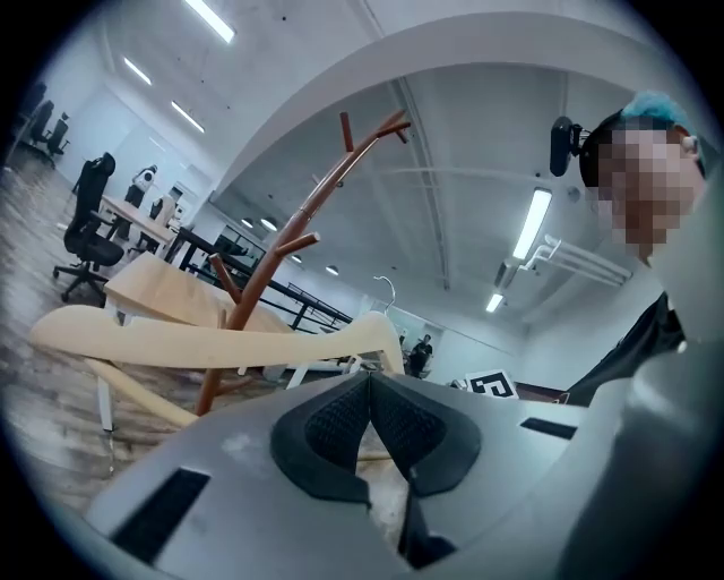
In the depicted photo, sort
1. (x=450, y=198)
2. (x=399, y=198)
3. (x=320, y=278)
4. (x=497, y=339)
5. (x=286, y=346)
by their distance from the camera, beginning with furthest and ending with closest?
1. (x=320, y=278)
2. (x=497, y=339)
3. (x=399, y=198)
4. (x=450, y=198)
5. (x=286, y=346)

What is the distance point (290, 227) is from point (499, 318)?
6053mm

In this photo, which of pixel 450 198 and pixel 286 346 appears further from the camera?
pixel 450 198

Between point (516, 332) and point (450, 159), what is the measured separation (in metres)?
5.082

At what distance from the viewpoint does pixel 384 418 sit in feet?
0.280

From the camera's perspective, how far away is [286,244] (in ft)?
0.862

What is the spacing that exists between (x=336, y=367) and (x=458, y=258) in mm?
3503

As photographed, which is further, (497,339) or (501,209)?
(497,339)

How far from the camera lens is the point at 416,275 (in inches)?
215.89

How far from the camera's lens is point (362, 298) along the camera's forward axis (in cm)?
590.8

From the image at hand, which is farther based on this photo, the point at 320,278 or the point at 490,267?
the point at 320,278

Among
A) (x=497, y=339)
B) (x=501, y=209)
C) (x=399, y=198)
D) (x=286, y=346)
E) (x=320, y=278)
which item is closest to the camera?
(x=286, y=346)

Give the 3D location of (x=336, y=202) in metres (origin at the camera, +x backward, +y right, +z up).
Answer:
(-3.678, -0.650, 2.033)

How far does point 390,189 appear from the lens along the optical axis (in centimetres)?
274.4

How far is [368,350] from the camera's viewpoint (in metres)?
0.160

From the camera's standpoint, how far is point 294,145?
8.066 ft

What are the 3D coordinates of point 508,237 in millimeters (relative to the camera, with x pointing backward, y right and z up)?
(-2302, 2405, 883)

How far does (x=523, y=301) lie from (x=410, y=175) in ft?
12.588

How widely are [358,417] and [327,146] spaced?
11.069 feet

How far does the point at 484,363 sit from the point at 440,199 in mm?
4616

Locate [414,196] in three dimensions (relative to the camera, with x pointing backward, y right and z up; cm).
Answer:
(-265.8, 85.4, 160.2)

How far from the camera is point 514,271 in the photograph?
7.040 feet

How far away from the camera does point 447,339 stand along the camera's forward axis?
4991 millimetres
